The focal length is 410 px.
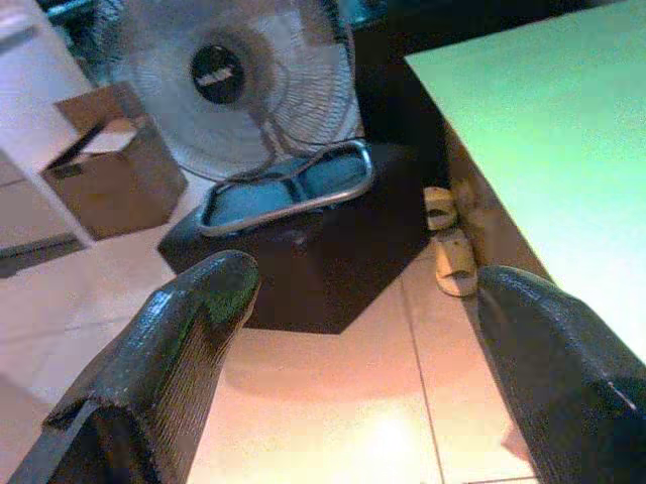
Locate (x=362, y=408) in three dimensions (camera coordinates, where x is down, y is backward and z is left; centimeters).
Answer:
(32.3, -80.3, -7.3)

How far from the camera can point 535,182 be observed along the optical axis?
33.5 centimetres

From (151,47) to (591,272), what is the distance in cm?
69.9

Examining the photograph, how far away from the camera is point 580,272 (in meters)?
0.26

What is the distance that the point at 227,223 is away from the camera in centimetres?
83.0

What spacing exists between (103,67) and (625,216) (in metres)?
0.78

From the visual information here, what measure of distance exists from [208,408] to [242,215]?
79.2 cm

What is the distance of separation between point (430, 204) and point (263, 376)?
56.9cm

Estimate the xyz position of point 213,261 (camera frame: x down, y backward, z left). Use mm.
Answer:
(4, -92, 25)

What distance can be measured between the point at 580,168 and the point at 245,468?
75.8cm

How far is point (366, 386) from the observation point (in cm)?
83.1

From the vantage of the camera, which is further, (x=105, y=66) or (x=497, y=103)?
(x=105, y=66)

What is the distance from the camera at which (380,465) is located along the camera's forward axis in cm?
72.6

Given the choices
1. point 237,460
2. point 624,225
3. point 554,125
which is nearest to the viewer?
point 624,225

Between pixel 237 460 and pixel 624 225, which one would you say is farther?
pixel 237 460

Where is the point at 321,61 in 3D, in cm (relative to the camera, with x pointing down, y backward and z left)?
(-31.6, -70.4, 0.7)

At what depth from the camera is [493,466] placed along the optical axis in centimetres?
67.4

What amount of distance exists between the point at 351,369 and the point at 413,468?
0.729ft

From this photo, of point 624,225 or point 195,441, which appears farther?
point 624,225

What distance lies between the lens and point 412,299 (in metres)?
0.94

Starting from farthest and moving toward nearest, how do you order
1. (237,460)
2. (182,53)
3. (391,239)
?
1. (391,239)
2. (237,460)
3. (182,53)

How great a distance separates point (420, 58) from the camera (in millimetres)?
585

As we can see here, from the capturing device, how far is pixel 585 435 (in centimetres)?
6.3
